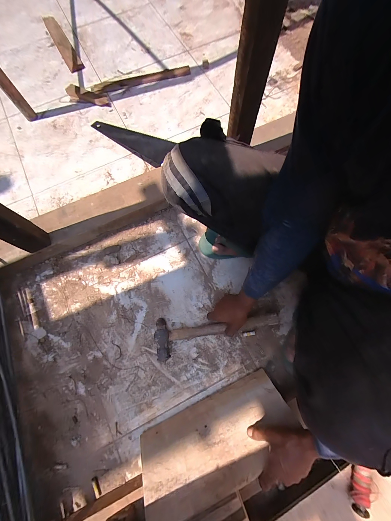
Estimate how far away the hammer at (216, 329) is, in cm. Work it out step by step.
Edge pixels: (156, 327), (278, 322)
True size across the view ~ 33.1 cm
Size in pixels = sqrt((278 - 156)**2 + (327 - 322)**2) = 122 px
Focal length ~ 220 px
Distance = focal length * true size / size in pixels = 220 * 33.1 / 122 = 59.7 cm
